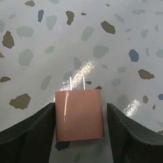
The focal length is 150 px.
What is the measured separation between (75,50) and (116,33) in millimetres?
55

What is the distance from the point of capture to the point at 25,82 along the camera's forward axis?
15.8cm

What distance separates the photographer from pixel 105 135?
0.498 ft

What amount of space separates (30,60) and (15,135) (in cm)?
10.3

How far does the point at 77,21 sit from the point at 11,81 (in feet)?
0.326

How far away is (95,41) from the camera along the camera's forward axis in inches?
6.92

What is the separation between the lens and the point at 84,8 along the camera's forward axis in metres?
0.185

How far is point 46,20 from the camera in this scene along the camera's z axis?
177 millimetres

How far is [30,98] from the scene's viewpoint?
155 millimetres

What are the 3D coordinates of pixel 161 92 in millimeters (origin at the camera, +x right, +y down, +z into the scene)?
(90, 13, 166)

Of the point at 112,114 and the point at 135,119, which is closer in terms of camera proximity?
the point at 112,114

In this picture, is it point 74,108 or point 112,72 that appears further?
point 112,72

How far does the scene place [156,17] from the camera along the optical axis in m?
0.191

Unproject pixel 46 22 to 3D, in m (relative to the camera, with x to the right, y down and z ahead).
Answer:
(-0.040, -0.068, 0.177)

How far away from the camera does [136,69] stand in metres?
0.171

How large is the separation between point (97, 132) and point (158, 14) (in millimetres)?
171

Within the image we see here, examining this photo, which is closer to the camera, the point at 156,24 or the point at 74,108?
the point at 74,108
